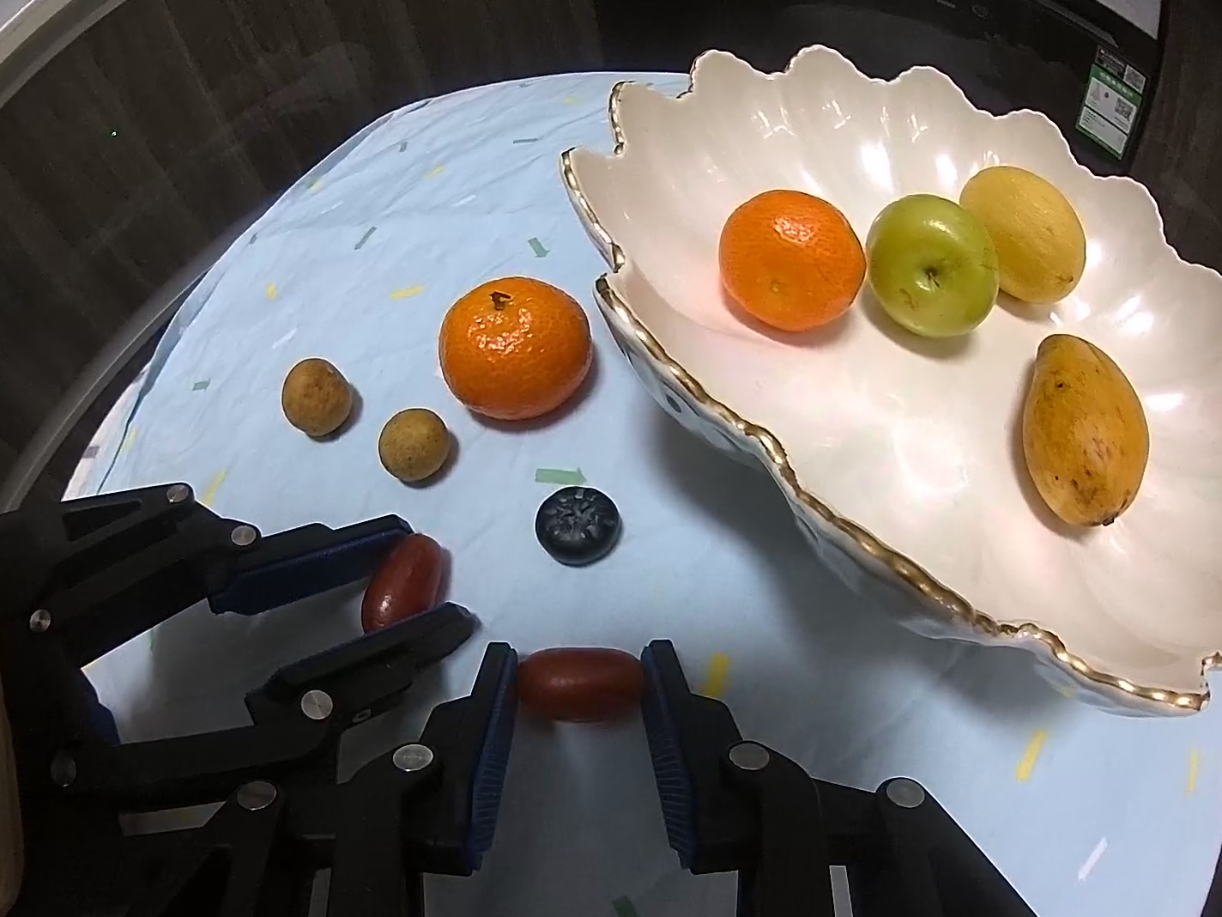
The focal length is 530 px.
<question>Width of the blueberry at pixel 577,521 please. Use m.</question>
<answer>0.02</answer>
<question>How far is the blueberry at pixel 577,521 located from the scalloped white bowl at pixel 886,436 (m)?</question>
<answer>0.09</answer>
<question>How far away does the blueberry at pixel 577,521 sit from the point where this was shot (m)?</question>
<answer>0.14</answer>
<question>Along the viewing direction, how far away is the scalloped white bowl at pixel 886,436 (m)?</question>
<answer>0.13</answer>
